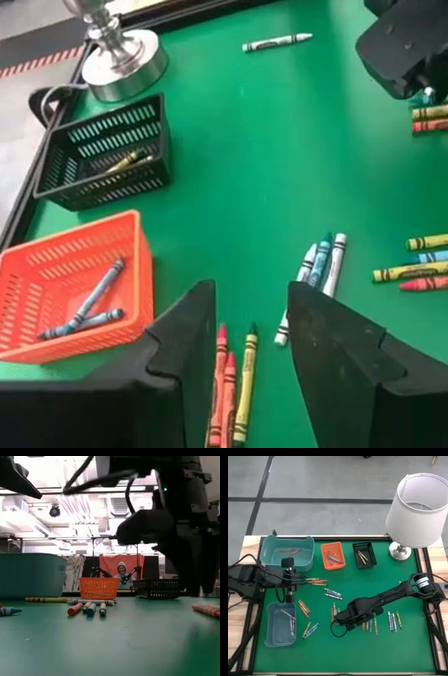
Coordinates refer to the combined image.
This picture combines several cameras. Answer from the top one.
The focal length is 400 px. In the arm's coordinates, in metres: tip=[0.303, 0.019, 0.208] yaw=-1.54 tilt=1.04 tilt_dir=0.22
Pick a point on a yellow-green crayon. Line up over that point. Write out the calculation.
Yellow-green crayon: at (246, 386)
Going straight down, the gripper lands at: (330, 442)
Gap right in the image ≈ -0.054 m
Gap up in the image ≈ 0.039 m
Image right, in the arm's axes = (cos(yaw), sin(yaw)) = (cos(-1.54), sin(-1.54)) = (0.031, -1.000)
Image up, in the arm's axes = (-sin(yaw), cos(yaw)) = (1.000, 0.031)
Move = gap right × image right + gap up × image up = -0.054 × (0.031, -1.000) + 0.039 × (1.000, 0.031) = (0.037, 0.055) m
Goal = tip + move = (0.303, 0.019) + (0.037, 0.055) = (0.340, 0.074) m
Length of the move = √(0.037² + 0.055²) = 0.066 m
Lined up before moving (within 0.02 m)? 0.066 ≥ 0.02, so no
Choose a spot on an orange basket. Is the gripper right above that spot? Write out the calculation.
Orange basket: at (18, 280)
Going straight down, the gripper lands at: (330, 442)
Gap right in the image ≈ -0.274 m
Gap up in the image ≈ 0.152 m
Image right, in the arm's axes = (cos(yaw), sin(yaw)) = (cos(-1.54), sin(-1.54)) = (0.031, -1.000)
Image up, in the arm's axes = (-sin(yaw), cos(yaw)) = (1.000, 0.031)
Move = gap right × image right + gap up × image up = -0.274 × (0.031, -1.000) + 0.152 × (1.000, 0.031) = (0.144, 0.279) m
Goal = tip + move = (0.303, 0.019) + (0.144, 0.279) = (0.447, 0.298) m
Length of the move = √(0.144² + 0.279²) = 0.314 m
Lined up (within 0.02 m)? 0.314 ≥ 0.02, so no
